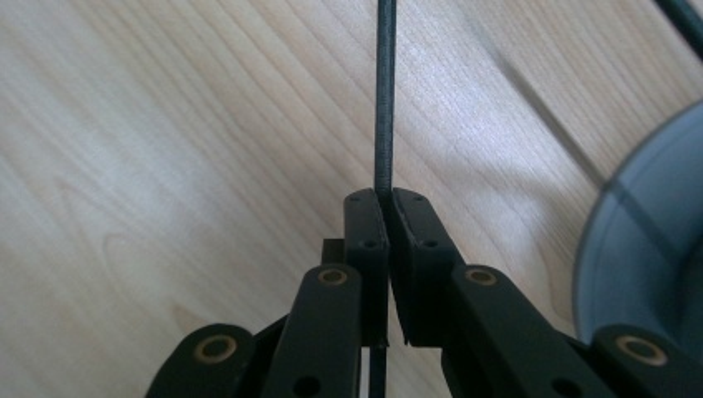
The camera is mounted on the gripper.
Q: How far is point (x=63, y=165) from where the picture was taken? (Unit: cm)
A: about 15.1 cm
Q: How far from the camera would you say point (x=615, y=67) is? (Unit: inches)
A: about 5.2 in
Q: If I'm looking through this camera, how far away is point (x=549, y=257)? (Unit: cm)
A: about 14.3 cm
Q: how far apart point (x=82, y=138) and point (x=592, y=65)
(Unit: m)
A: about 0.205 m
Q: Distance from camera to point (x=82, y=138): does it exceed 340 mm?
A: no
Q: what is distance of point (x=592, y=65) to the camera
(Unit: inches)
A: about 5.2 in
